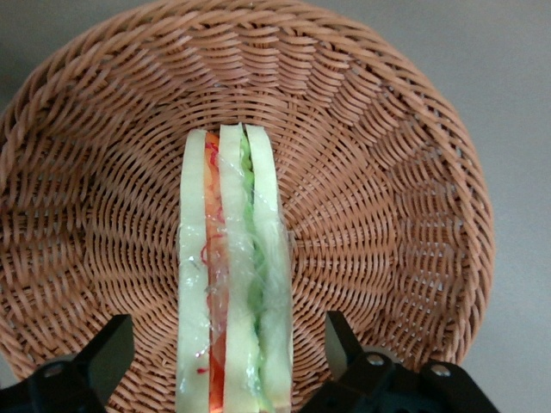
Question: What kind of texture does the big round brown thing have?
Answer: It has a woven wicker texture.

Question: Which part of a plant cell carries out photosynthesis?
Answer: The chloroplast

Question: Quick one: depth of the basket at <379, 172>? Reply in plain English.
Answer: Roughly 0.219m from the viewpoint.

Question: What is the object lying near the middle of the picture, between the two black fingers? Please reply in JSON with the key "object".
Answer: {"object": "sandwich"}

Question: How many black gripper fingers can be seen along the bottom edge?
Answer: There are two black gripper fingers.

